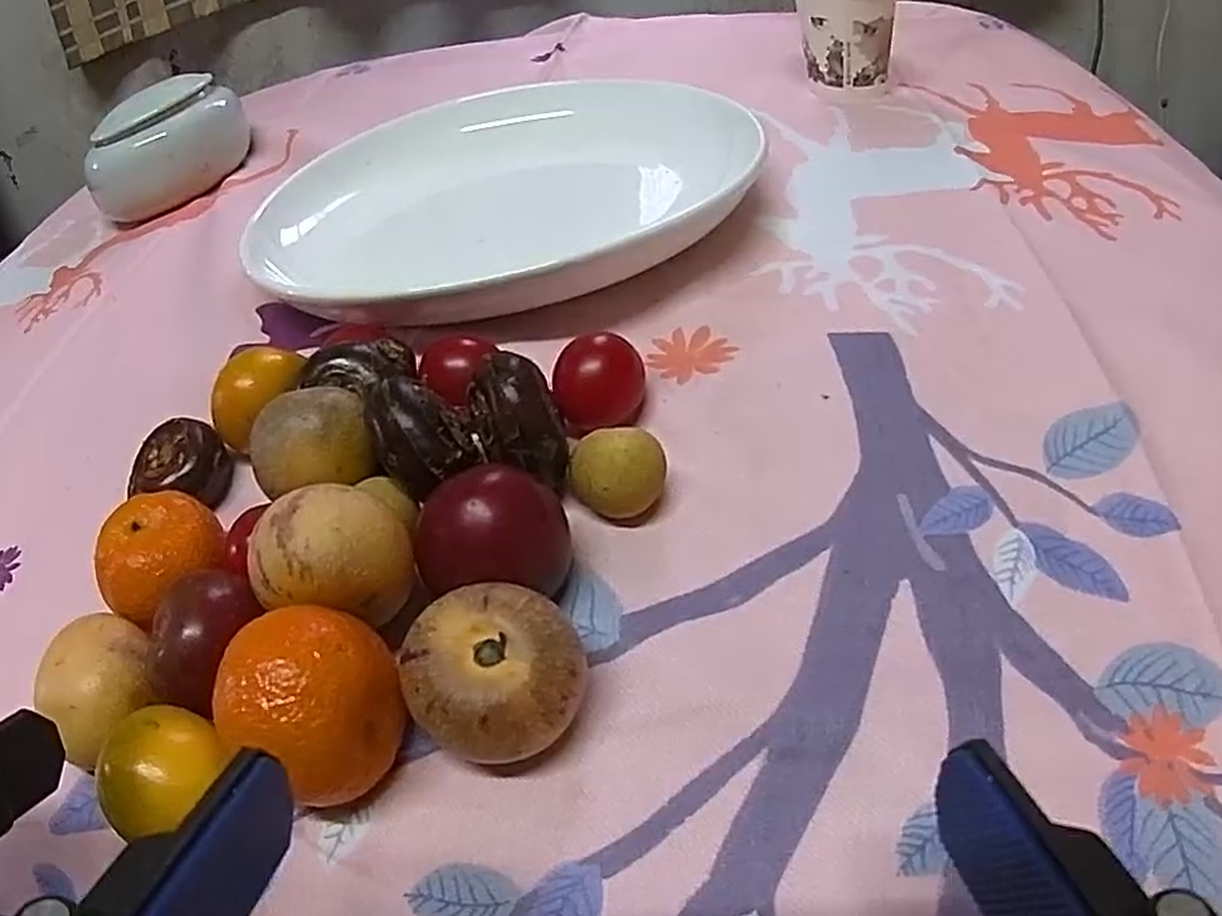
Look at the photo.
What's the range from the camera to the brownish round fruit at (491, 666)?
Close to 16.3 centimeters.

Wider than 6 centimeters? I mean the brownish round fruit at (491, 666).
no

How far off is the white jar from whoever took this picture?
43.9 centimeters from the camera.

